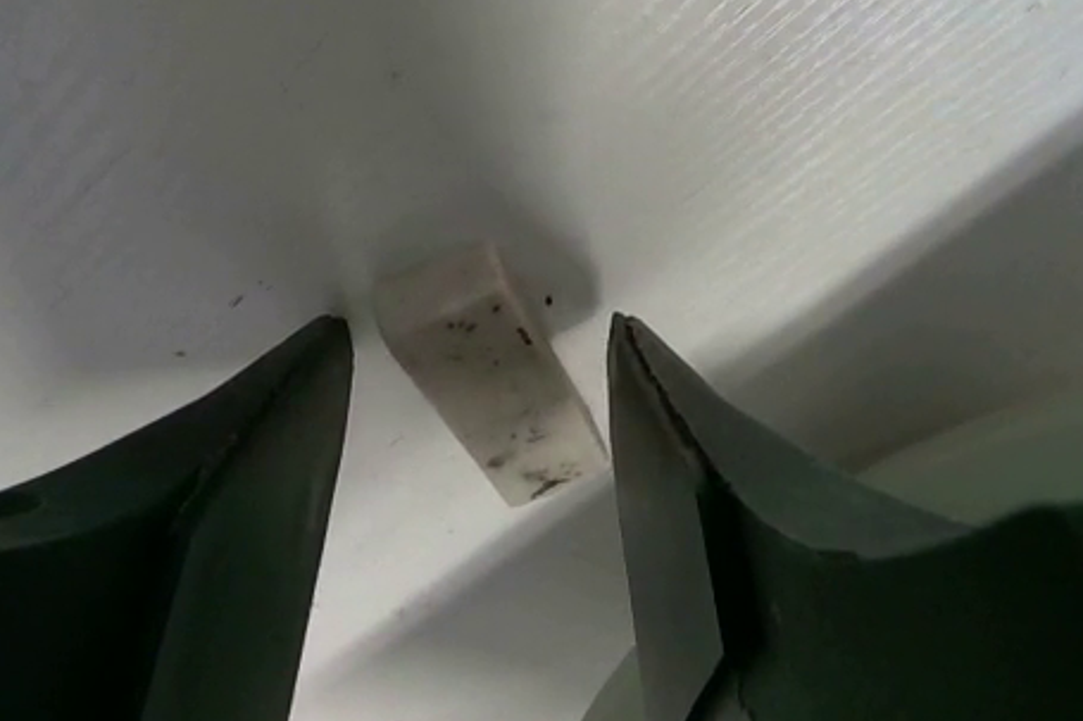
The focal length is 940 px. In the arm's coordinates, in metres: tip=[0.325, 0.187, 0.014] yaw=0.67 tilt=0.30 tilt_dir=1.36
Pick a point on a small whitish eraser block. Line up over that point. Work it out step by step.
Small whitish eraser block: pixel (486, 370)
Where the gripper would land: (475, 331)
Error right in the image: about 0.000 m
Error up in the image: about -0.002 m
Image right, in the arm's axes = (cos(yaw), sin(yaw)) = (cos(0.67), sin(0.67)) = (0.784, 0.621)
Image up, in the arm's axes = (-sin(yaw), cos(yaw)) = (-0.621, 0.784)
Move = error right * image right + error up * image up = 0.000 * (0.784, 0.621) + (-0.002) * (-0.621, 0.784) = (0.001, -0.002) m
New position = tip + move = (0.325, 0.187) + (0.001, -0.002) = (0.326, 0.185) m
Distance to move = sqrt(0.001^2 + (-0.002)^2) = 0.002 m
Lined up already (within 0.02 m)? 0.002 < 0.02, so yes
